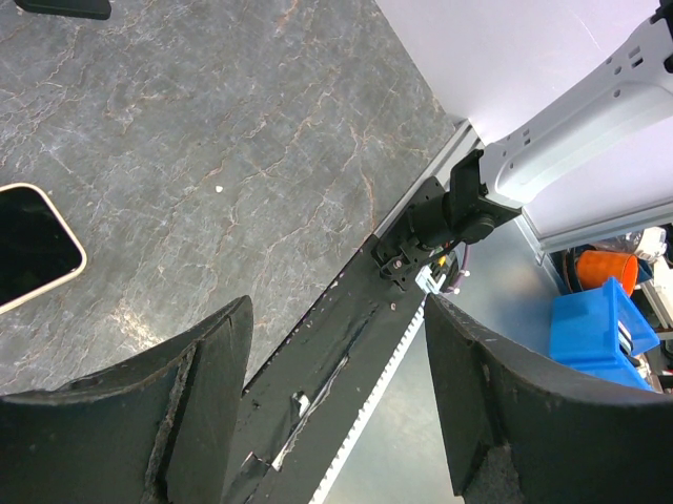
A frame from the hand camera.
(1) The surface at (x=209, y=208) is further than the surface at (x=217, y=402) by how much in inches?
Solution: roughly 10.9 inches
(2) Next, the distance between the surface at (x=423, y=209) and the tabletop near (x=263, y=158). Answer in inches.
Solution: roughly 8.5 inches
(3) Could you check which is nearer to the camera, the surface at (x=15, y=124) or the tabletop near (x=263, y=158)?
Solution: the surface at (x=15, y=124)
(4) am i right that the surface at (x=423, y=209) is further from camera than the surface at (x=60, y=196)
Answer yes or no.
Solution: yes
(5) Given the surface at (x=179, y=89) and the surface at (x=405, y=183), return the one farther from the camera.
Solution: the surface at (x=405, y=183)
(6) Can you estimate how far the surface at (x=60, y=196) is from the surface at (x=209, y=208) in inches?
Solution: roughly 4.6 inches
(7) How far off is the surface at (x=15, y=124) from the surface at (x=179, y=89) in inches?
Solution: roughly 5.6 inches
